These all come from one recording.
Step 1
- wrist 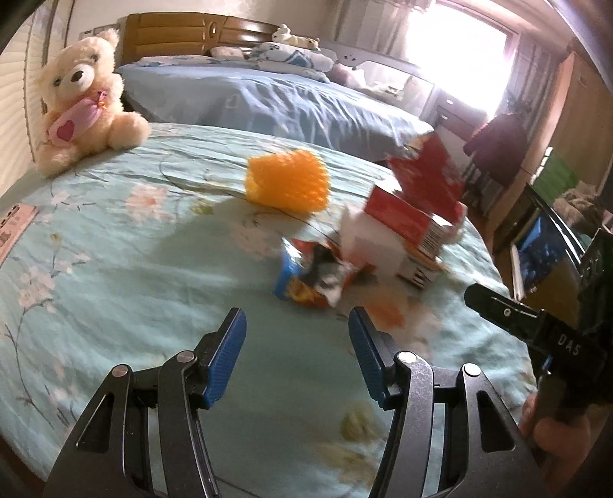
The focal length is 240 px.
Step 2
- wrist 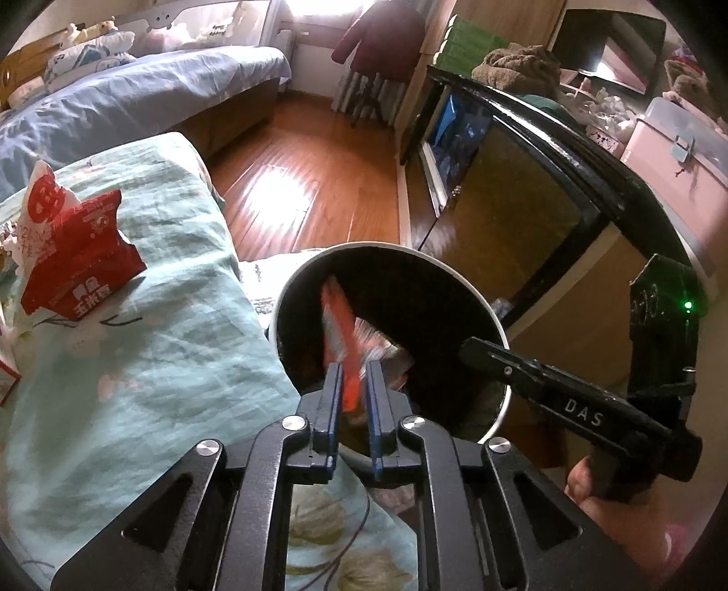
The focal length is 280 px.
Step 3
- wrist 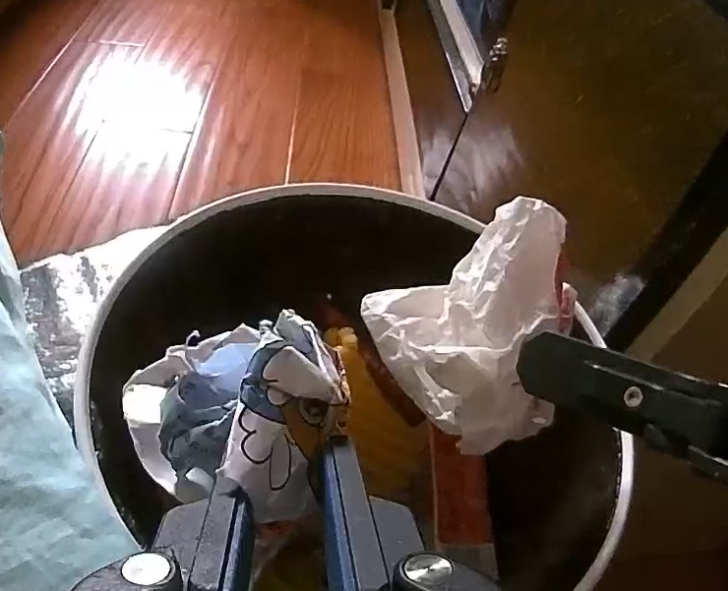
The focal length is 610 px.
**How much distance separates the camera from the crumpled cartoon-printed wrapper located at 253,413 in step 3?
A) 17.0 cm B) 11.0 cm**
B

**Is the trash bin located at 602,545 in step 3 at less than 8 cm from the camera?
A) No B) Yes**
A

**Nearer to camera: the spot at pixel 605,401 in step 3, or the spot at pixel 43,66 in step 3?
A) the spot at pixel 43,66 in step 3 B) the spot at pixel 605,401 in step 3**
B

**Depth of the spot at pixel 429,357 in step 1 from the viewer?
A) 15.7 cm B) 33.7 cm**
A

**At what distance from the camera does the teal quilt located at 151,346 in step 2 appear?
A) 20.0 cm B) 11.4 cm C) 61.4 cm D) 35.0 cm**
B

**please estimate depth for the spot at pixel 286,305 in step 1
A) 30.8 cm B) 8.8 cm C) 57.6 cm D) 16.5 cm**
D

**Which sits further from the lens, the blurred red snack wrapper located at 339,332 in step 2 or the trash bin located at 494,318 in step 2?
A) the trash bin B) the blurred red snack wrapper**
A

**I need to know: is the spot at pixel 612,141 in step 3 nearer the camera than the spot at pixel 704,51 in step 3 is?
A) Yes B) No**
B

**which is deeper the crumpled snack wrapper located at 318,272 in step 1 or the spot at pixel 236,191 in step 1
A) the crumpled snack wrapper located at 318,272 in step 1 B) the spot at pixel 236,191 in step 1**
B

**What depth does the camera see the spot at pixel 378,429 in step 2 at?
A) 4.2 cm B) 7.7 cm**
B

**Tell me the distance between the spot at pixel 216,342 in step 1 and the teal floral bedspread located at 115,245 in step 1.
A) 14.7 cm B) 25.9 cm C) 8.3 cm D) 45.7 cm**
A

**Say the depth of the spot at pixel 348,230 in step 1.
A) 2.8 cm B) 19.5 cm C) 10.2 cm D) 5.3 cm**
B

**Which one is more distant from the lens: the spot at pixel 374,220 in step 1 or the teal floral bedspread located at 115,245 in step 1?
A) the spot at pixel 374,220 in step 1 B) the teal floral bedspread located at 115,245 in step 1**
A

